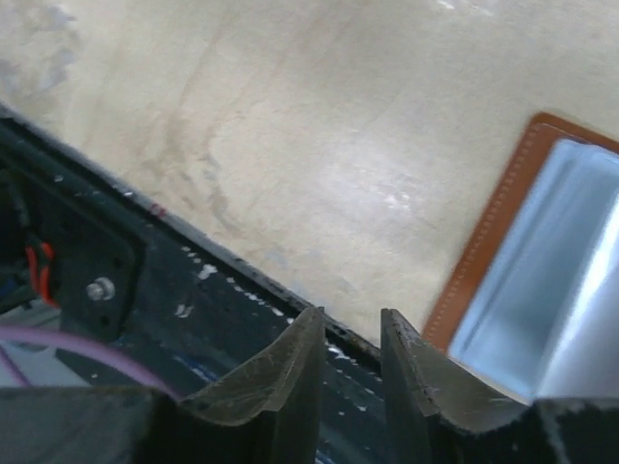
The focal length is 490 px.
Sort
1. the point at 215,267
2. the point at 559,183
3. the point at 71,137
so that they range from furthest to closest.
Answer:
the point at 71,137
the point at 215,267
the point at 559,183

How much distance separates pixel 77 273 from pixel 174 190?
0.09 meters

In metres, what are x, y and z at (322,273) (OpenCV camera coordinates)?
(0.007, 0.019, 0.223)

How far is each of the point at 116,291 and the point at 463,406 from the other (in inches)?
9.68

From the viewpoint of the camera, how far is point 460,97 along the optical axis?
0.17m

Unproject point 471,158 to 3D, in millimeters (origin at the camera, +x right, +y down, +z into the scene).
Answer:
(61, -27, 177)

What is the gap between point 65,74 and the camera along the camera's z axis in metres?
0.27

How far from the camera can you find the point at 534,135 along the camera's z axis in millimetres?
160

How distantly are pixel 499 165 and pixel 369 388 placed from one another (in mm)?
117

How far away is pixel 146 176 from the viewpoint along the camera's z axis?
0.26 meters

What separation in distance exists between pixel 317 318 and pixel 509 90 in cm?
10.6

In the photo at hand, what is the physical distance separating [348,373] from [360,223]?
0.07 m

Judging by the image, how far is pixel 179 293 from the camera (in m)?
0.27

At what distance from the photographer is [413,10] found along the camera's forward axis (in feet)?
0.57

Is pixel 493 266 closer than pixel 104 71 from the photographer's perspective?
Yes

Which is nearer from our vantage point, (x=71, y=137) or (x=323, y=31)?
(x=323, y=31)

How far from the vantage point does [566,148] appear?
0.498ft

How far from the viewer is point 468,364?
185mm

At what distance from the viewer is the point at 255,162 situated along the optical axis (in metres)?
0.23

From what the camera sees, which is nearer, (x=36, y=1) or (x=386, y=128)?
(x=386, y=128)

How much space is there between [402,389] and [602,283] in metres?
0.09

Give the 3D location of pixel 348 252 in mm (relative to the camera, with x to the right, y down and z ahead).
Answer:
(18, 9, 213)

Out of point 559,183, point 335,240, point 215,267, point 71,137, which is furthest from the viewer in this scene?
point 71,137
